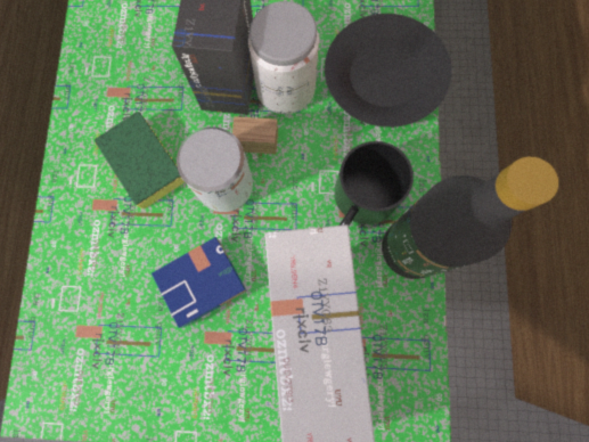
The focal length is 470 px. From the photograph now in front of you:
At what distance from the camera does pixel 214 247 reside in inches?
22.01

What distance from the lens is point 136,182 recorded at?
1.875 feet

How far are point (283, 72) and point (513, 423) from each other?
3.333 ft

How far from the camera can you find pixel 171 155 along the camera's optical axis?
61.2 centimetres

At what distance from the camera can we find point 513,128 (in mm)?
1160

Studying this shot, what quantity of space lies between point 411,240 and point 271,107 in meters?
0.271

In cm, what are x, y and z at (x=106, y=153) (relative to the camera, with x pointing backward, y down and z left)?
(-57.9, -8.6, 24.0)

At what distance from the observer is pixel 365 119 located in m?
0.601

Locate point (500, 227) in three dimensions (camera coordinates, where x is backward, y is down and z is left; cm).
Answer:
(-35.7, 0.4, -15.3)

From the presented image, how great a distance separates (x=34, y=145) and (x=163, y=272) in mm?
501

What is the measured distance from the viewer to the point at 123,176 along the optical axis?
57.3 cm

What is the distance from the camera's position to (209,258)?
0.557 m

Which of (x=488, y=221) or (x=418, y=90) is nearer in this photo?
(x=488, y=221)

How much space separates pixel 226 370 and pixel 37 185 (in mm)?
577

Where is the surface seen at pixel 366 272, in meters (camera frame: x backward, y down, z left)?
(-0.582, 0.063, -0.087)

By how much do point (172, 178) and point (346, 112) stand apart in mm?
237

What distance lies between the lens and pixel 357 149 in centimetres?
53.5

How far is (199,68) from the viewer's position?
1.676ft

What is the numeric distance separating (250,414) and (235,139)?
0.318 metres
